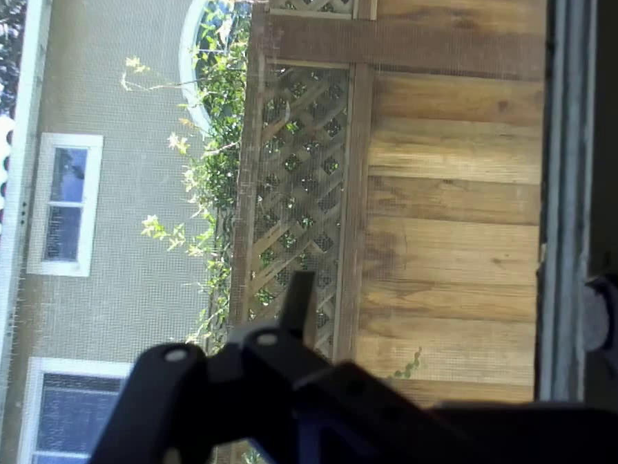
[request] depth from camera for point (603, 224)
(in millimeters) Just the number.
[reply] 152
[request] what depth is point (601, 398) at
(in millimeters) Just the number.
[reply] 151
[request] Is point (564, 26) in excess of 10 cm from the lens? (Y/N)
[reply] Y
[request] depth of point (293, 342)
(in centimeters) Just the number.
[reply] 11.6
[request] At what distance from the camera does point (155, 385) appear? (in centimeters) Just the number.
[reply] 10.4
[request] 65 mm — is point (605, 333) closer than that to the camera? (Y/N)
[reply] N
